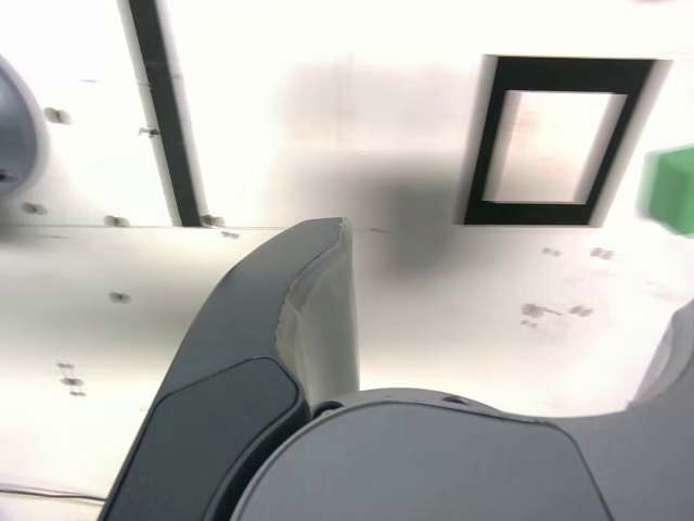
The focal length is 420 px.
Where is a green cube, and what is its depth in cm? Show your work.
Pixel: (668, 198)
Edge pixels: (669, 152), (669, 226)
Span in pixels = 226 - 152 = 74 px
Physical span: about 4.6 cm
Distance from the camera = focal length * physical span / span in pixels = 420 * 4.6 / 74 = 26.1 cm
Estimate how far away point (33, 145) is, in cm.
24.7
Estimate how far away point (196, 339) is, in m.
0.081
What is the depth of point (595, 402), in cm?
40.2
